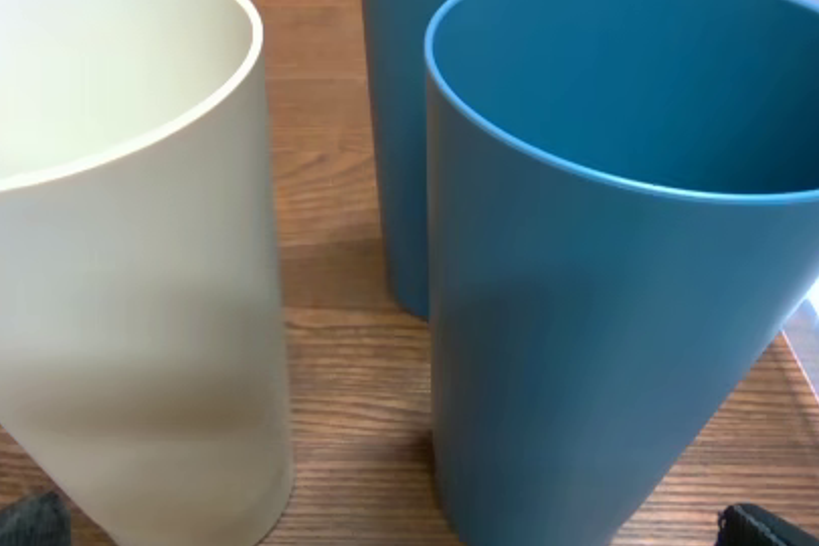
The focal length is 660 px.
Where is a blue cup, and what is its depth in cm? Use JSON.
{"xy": [660, 229], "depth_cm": 9.8}
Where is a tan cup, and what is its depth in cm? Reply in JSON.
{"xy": [49, 229], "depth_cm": 10.3}
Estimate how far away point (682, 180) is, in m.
0.175
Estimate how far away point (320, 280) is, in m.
0.313
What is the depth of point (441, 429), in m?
0.194
